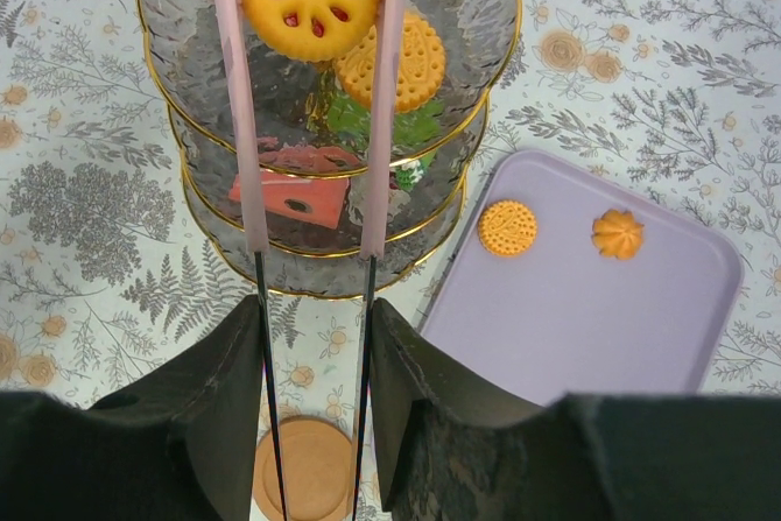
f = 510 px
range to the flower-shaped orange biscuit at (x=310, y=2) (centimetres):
12.0
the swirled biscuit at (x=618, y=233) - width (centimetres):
3.9
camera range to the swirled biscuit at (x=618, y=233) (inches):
16.6
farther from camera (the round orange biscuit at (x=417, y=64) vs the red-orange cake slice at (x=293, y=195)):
red-orange cake slice
